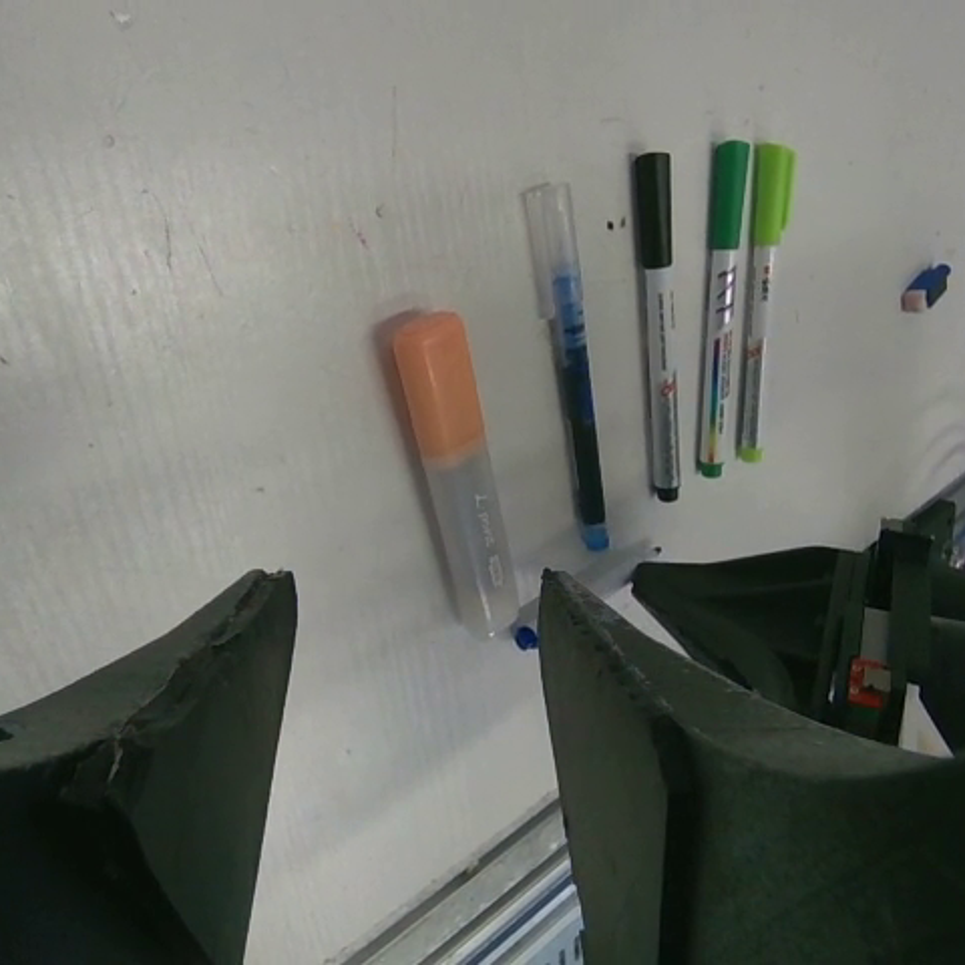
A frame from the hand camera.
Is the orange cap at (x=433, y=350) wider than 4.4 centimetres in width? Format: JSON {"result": false}
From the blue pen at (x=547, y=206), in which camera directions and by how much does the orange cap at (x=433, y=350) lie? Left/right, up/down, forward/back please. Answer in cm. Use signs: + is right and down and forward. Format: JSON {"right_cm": -3.9, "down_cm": 5.3, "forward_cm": -2.8}
